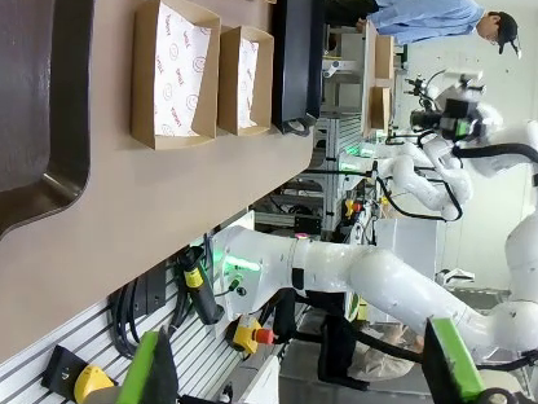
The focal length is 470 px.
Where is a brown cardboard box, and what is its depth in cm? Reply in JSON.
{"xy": [261, 91], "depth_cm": 72.9}
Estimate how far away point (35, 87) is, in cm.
28.9
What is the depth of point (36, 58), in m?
0.286
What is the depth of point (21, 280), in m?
0.288
